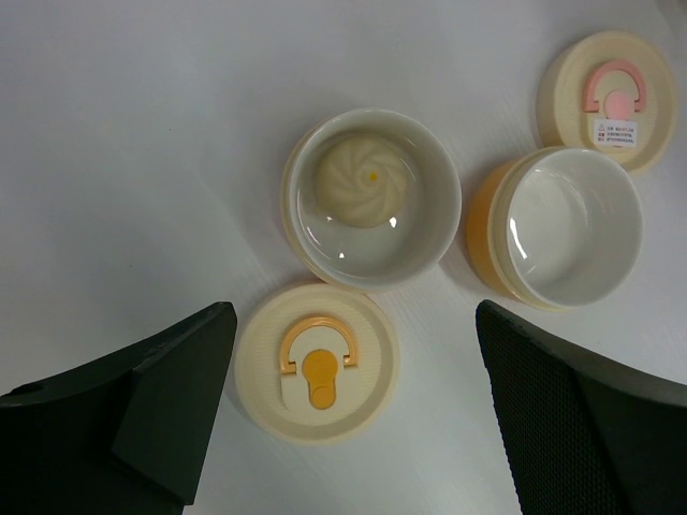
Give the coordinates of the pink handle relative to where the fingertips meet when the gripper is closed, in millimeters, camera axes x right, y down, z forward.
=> (209, -169, 173)
